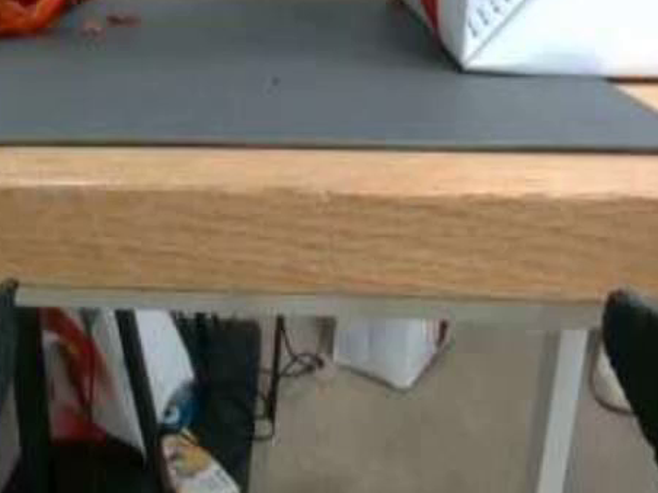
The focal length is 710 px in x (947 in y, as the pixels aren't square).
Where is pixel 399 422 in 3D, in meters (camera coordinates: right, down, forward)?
(0.150, 0.292, 1.579)

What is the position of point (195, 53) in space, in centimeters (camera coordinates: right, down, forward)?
(-6.1, -6.6, 31.8)

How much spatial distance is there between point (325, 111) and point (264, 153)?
3.9cm

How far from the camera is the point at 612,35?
279 millimetres

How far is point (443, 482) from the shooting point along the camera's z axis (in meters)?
1.427

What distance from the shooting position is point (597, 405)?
163.6 cm

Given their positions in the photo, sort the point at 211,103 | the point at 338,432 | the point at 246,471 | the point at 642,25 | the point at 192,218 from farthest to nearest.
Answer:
1. the point at 338,432
2. the point at 246,471
3. the point at 642,25
4. the point at 211,103
5. the point at 192,218

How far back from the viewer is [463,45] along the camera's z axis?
10.99 inches

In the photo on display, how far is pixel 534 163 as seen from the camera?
192 mm

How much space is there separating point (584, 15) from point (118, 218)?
0.623ft

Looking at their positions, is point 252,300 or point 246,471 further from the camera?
point 246,471

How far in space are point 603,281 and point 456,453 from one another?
137.6 centimetres

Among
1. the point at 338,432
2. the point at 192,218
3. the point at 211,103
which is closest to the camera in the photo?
the point at 192,218

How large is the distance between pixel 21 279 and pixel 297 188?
2.91 inches

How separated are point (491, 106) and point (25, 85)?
0.168 meters

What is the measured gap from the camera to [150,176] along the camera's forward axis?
0.575 ft

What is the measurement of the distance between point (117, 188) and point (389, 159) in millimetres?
72

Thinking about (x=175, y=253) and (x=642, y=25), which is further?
(x=642, y=25)

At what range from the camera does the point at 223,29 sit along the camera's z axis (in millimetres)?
383

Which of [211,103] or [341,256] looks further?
[211,103]

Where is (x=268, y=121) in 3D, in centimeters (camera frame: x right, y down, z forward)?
(-1.9, -2.9, 21.7)

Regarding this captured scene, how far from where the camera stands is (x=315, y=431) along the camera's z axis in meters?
1.522

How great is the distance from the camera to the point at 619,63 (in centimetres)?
28.1
